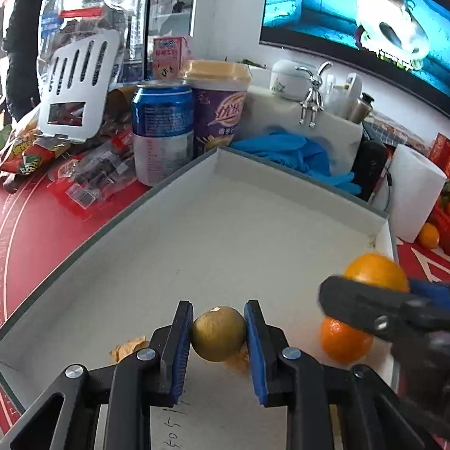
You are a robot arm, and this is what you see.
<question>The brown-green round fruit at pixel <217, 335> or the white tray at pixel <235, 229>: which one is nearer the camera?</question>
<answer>the brown-green round fruit</answer>
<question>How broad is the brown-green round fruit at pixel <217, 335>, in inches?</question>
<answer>1.0 inches</answer>
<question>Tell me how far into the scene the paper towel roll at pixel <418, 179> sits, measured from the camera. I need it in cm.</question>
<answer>18.7 centimetres</answer>
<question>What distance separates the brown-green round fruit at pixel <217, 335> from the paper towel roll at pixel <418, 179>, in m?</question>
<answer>0.262 metres</answer>
